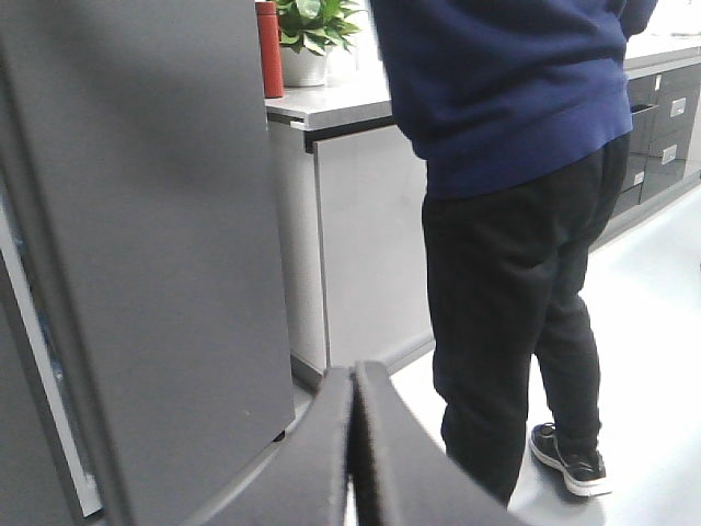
- Is the spot at pixel (379, 111) less than 80 centimetres out from the lens?
= no
- Is the spot at pixel (283, 381) less than 270 centimetres out from the lens?
= yes
- Is the spot at pixel (125, 240) less than 100 centimetres out from the lens?
= yes
